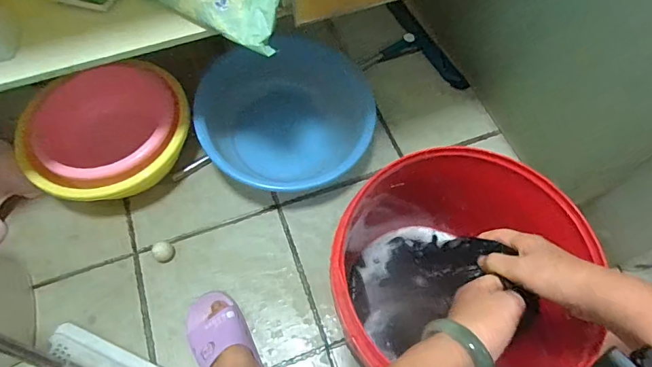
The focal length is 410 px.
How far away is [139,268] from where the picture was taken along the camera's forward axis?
0.821 m

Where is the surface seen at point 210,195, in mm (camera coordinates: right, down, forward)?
(-255, 26, 904)

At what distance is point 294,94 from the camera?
3.068 feet

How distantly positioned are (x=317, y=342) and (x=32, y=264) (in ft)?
1.940

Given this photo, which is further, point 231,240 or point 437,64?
point 437,64

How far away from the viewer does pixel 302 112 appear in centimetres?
94.3

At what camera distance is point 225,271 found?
2.715 feet

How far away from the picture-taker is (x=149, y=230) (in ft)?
2.832

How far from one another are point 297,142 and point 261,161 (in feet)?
0.303

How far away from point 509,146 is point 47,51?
0.928m

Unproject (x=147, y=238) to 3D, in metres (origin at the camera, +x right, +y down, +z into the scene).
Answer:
(-0.371, 0.114, 0.855)

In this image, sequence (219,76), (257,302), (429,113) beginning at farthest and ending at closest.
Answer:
(429,113) → (219,76) → (257,302)

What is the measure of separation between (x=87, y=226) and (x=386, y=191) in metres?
0.617

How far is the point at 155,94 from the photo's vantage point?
2.966 ft

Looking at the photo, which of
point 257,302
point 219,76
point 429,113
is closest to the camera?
point 257,302

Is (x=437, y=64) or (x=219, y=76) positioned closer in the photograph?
(x=219, y=76)

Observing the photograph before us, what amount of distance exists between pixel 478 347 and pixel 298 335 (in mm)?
504

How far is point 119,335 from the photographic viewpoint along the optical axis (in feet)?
2.499

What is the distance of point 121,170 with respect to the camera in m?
0.838

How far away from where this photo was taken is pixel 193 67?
848 mm

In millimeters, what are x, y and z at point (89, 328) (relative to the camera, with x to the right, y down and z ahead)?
(-441, 270, 766)

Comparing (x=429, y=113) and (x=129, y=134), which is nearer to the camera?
(x=129, y=134)

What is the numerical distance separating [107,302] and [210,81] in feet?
1.591
